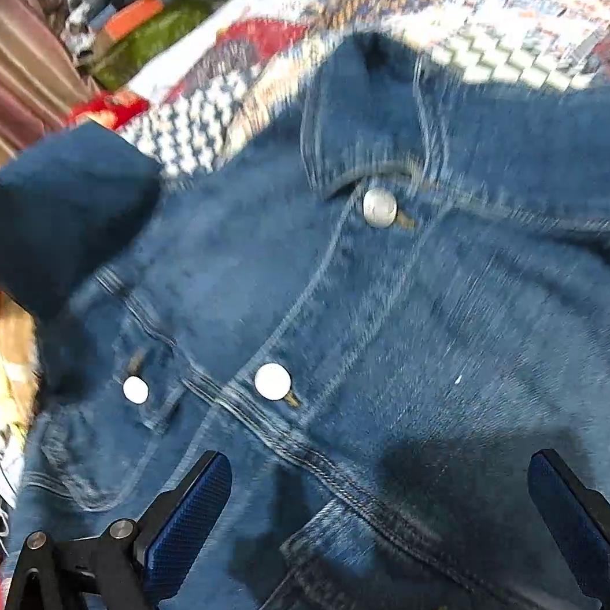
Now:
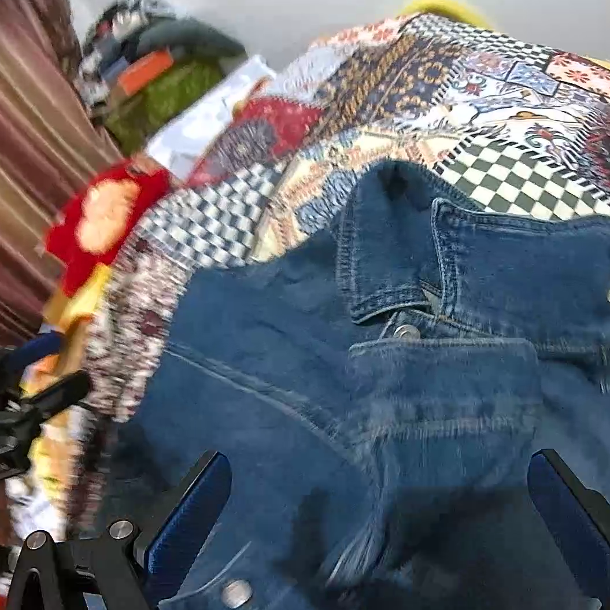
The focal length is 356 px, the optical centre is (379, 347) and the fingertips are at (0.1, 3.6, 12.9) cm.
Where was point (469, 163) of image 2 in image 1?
[461, 48]
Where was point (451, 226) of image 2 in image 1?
[437, 90]
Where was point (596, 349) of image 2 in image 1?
out of view
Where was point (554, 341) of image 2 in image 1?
[566, 215]
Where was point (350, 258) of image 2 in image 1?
[315, 124]
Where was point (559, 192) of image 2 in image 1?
[565, 82]
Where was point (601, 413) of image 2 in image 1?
out of view
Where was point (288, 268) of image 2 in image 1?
[249, 154]
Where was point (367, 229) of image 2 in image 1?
[337, 93]
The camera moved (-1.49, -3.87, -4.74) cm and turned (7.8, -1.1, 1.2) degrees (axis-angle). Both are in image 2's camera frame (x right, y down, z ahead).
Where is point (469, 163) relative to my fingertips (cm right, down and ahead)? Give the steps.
Match in image 1: (461, 48)
Lens distortion: too large to triangulate
Depth by eye ≈ 25.5 cm
Right of the camera ≈ 7.3 cm
Down from the camera ≈ -15.0 cm
From the fingertips = (right, down, depth) - fingertips = (7.3, -15.0, 25.5) - (0.1, 3.6, 12.9) = (7.2, -18.6, 12.6) cm
Between the fingers? no
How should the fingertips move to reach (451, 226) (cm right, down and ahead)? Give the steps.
Match in image 1: (437, 90)
Lens distortion: too large to triangulate
Depth by eye ≈ 21.9 cm
Right of the camera ≈ 4.7 cm
Down from the camera ≈ -7.9 cm
From the fingertips = (right, down, depth) - fingertips = (4.7, -7.9, 21.9) - (0.1, 3.6, 12.9) = (4.6, -11.5, 9.0) cm
Between the fingers? no
